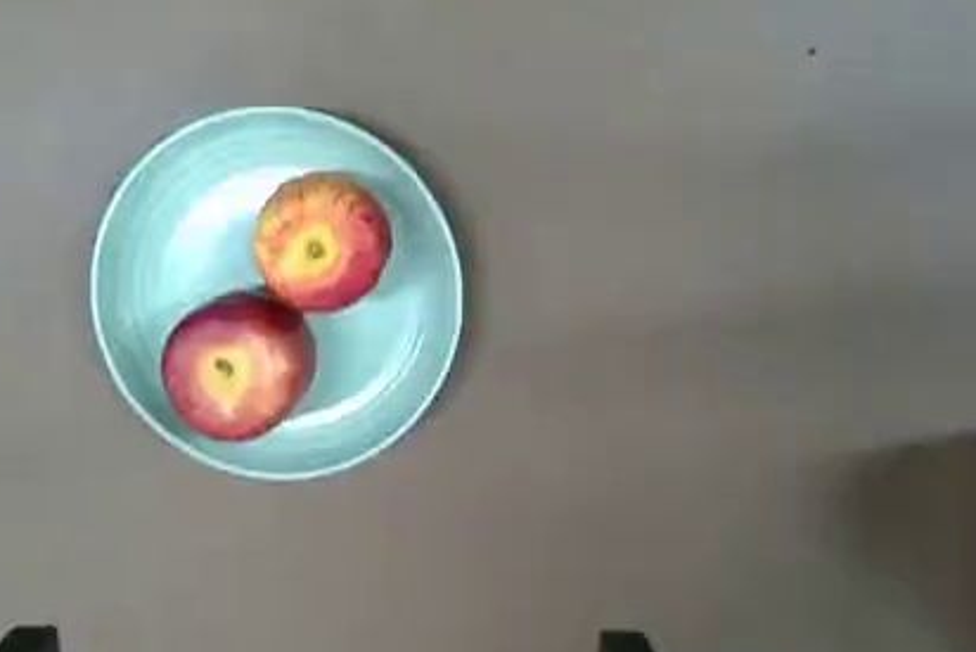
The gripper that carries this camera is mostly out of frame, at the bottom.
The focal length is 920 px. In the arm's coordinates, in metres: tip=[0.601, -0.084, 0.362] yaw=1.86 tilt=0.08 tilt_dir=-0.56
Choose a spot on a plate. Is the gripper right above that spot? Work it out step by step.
Plate: pixel (394, 359)
Going straight down, the gripper lands at: (416, 325)
Offset right in the image ~ -0.013 m
Offset up in the image ~ -0.019 m
Image right, in the arm's axes = (cos(yaw), sin(yaw)) = (cos(1.86), sin(1.86)) = (-0.285, 0.958)
Image up, in the arm's axes = (-sin(yaw), cos(yaw)) = (-0.958, -0.285)
Move = offset right * image right + offset up * image up = -0.013 * (-0.285, 0.958) + (-0.019) * (-0.958, -0.285) = (0.022, -0.007) m
New position = tip + move = (0.601, -0.084) + (0.022, -0.007) = (0.623, -0.091) m
Length of the move = sqrt(0.022**2 + (-0.007)**2) = 0.023 m
Lined up (within 0.02 m)? 0.023 >= 0.02, so no
